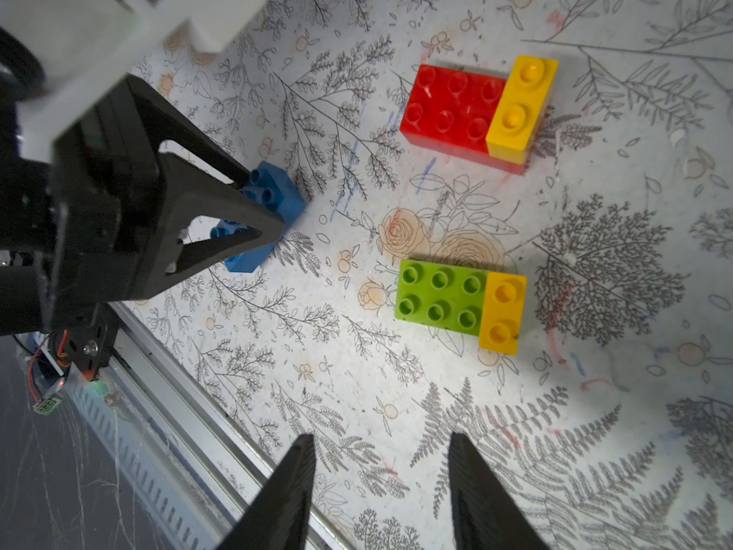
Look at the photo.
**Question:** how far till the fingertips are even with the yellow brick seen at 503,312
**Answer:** approximately 1.9 in

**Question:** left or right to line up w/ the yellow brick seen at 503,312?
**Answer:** right

